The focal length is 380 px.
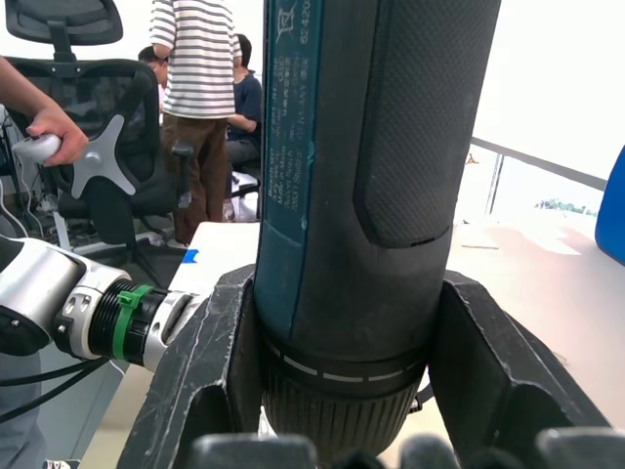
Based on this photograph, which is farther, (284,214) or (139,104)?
(139,104)

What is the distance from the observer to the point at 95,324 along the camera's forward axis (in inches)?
10.50

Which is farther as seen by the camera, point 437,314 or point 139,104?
point 139,104

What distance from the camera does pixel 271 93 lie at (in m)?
0.06

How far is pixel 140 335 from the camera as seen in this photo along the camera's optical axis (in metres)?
0.26

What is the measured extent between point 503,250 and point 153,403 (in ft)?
2.07

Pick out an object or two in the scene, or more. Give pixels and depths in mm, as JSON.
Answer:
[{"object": "barrel", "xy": [351, 195], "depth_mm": 58}]

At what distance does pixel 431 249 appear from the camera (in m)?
0.07

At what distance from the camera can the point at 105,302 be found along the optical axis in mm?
272

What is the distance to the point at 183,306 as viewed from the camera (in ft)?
0.92

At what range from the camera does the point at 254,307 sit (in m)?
0.08

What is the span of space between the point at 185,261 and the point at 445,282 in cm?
49.2

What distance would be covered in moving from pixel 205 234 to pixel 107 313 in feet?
1.12

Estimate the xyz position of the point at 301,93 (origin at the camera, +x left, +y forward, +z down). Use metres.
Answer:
(0.002, 0.057, -0.021)

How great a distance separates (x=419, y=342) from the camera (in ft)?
0.24

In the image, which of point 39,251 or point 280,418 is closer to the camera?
point 280,418

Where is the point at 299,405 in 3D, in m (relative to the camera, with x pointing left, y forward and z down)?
(0.003, 0.077, 0.035)
